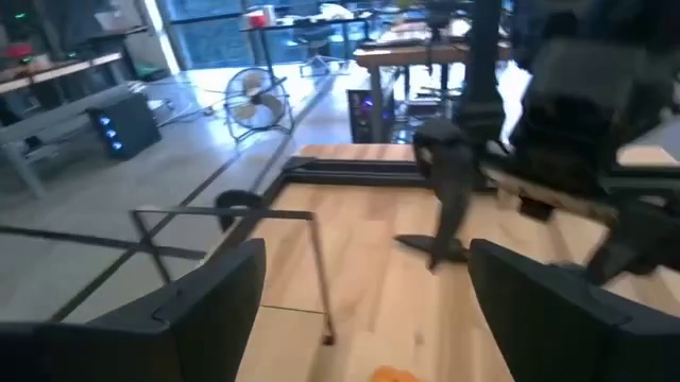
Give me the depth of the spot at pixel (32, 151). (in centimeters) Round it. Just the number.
290
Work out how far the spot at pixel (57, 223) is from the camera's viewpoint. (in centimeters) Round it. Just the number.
239
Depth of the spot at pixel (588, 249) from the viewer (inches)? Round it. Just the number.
18
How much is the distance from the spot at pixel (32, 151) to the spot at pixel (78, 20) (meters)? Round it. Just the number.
1.42
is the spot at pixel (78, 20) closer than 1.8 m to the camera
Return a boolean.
false
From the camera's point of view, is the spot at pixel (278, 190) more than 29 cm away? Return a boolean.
true
